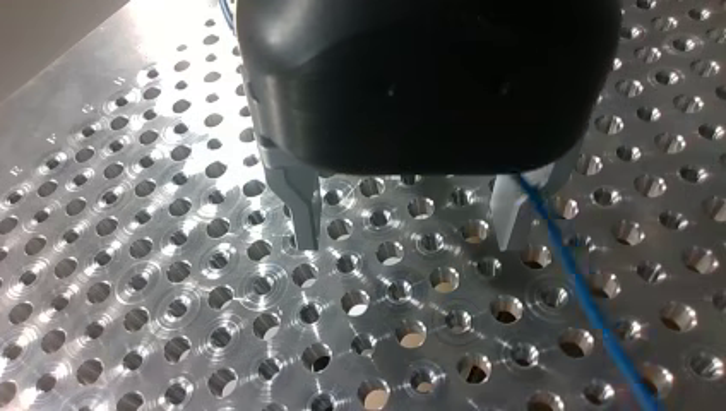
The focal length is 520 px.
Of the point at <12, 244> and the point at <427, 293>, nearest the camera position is the point at <427, 293>.
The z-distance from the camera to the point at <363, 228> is 176 mm.
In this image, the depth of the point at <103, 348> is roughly 167 mm.
